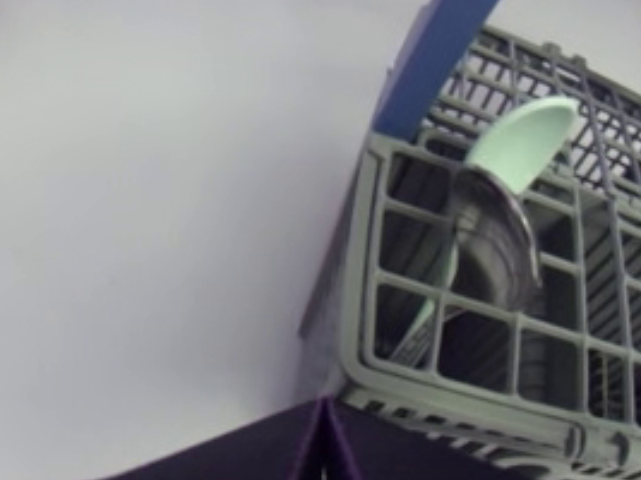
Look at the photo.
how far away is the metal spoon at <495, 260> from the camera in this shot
0.112 m, roughly.
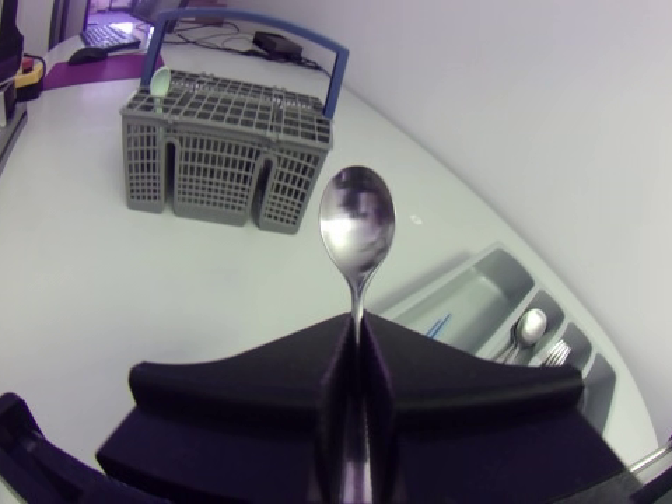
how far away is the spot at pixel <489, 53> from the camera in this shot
0.547 m, roughly.
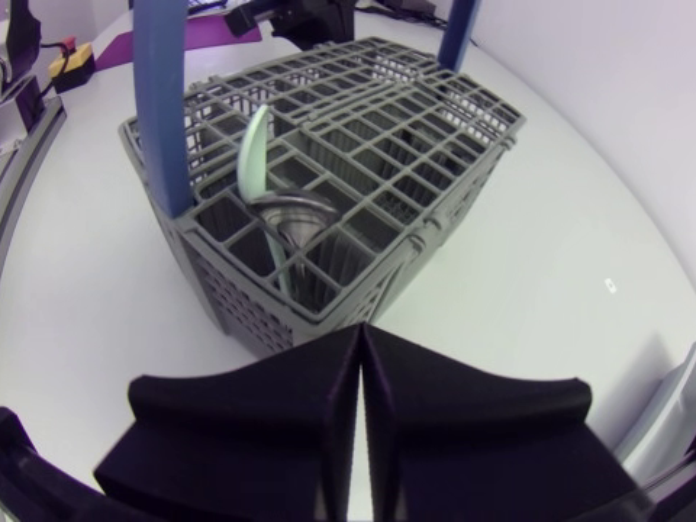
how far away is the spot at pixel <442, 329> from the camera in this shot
0.228 m, roughly.
